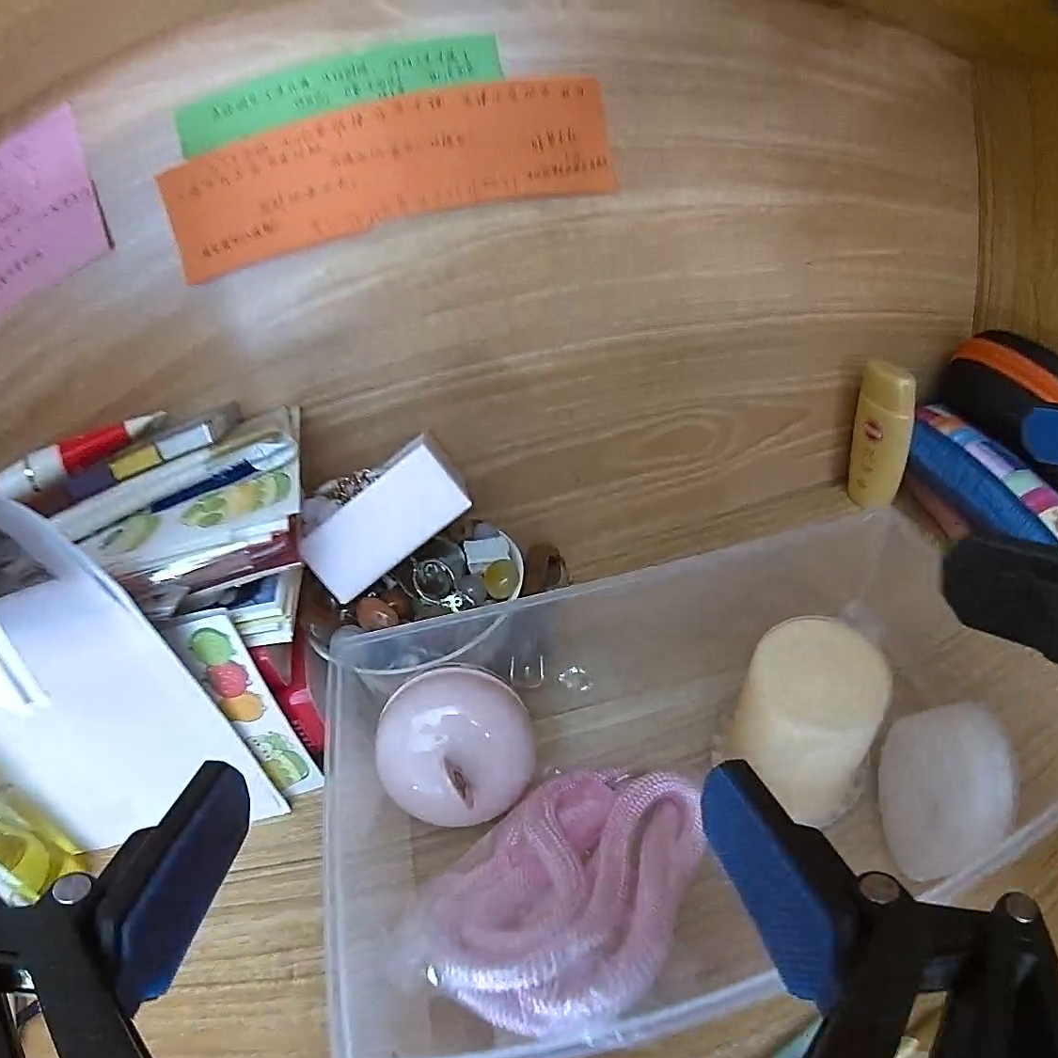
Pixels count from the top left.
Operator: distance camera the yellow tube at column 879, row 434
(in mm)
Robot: 297
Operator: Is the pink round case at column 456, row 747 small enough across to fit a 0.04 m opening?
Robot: No
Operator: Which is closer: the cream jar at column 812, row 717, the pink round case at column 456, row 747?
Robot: cream jar
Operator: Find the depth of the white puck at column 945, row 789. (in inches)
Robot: 5.4
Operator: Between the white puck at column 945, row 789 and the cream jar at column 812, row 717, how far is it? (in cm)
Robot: 5.9
